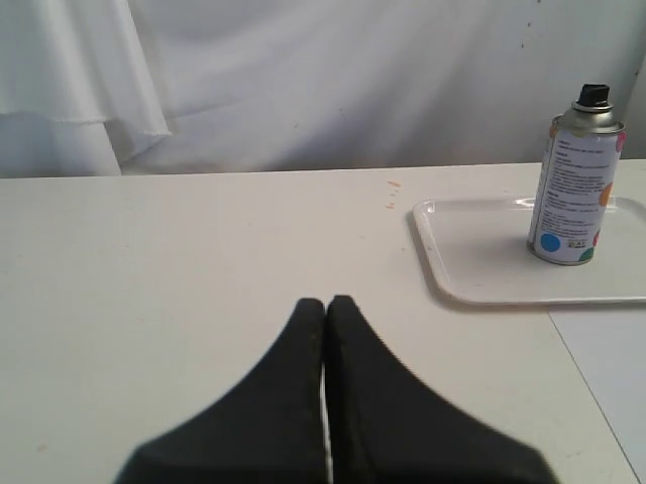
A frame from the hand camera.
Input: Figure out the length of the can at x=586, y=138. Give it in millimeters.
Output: 163 mm.
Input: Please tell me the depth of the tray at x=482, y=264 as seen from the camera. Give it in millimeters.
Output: 481 mm.
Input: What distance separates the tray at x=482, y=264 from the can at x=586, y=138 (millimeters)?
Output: 143 mm.
